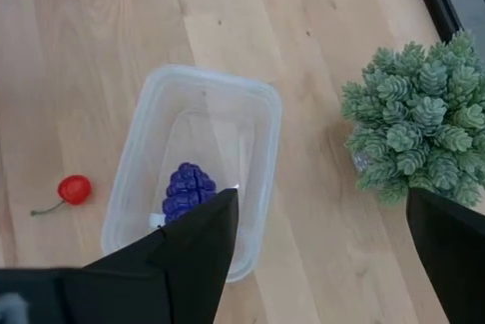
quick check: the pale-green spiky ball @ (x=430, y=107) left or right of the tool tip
The answer is right.
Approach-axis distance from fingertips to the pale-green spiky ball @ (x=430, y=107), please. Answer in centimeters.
Something like 11.8 centimeters.
